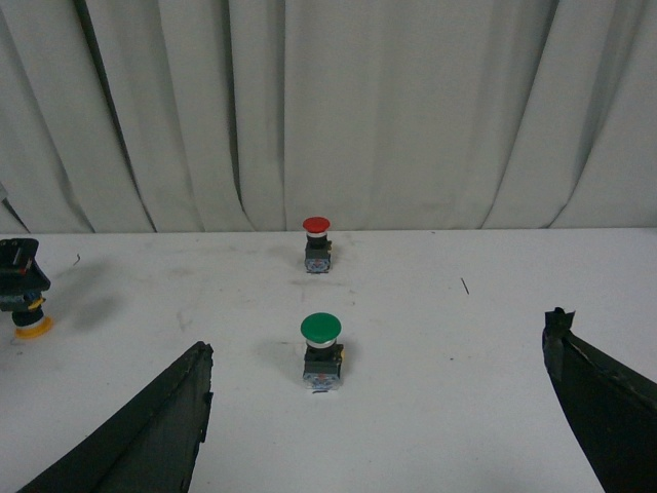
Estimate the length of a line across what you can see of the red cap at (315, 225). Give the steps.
Actual size ≈ 3.7 cm
Edge pixels: (303, 225), (330, 225)
Size in the image = 330 − 303 = 27 px
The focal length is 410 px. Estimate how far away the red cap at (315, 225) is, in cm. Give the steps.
Distance from the camera = focal length × actual size / size in the image = 410 × 3.7 / 27 = 56.2 cm
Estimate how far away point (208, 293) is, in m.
0.56
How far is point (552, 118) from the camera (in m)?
0.57
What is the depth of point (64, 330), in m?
0.50
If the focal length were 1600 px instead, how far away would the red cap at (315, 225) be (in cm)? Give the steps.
Distance from the camera = focal length × actual size / size in the image = 1600 × 3.7 / 27 = 219.3 cm
